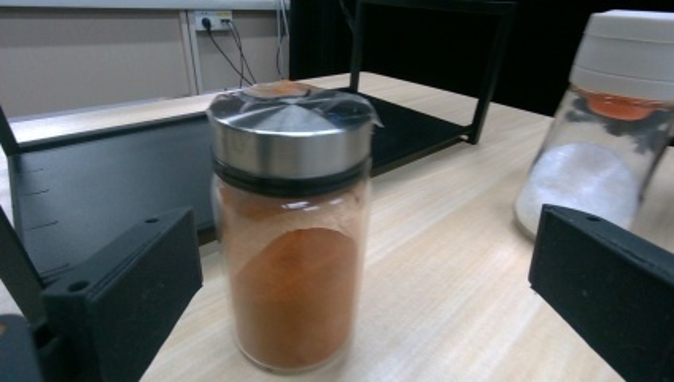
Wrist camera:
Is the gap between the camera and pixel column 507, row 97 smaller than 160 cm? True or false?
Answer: True
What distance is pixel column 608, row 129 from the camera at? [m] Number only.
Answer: 0.162
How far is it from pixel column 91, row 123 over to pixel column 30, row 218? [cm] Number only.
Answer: 21.5
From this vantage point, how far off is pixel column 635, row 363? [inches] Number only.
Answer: 2.5
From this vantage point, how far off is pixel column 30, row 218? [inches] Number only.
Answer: 8.6
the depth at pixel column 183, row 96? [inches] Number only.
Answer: 63.9
